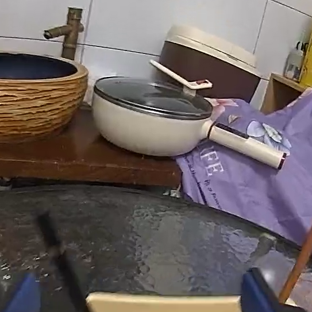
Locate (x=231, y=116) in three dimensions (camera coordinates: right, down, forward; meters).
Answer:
(0.185, -0.099, 0.853)

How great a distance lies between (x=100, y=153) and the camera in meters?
0.757

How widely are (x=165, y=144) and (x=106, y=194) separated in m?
0.199

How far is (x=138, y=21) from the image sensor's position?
1.062 meters

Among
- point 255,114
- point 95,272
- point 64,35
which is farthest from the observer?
point 64,35

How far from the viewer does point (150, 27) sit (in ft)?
3.546

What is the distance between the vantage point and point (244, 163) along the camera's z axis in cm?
78.4

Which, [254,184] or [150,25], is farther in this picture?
[150,25]

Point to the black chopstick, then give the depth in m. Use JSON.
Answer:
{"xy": [74, 293], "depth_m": 0.157}

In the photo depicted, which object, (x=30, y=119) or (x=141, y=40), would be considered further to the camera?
(x=141, y=40)

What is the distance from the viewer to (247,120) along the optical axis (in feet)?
2.730

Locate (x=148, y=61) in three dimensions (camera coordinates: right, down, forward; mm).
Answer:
(-23, -310, 1126)

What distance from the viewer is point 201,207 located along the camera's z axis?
64.4 centimetres

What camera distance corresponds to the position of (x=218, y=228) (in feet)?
1.922

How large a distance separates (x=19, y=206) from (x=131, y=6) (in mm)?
764

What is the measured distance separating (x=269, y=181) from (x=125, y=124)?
0.341m

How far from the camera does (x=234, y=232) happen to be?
1.914ft

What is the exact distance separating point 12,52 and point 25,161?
50.1 centimetres
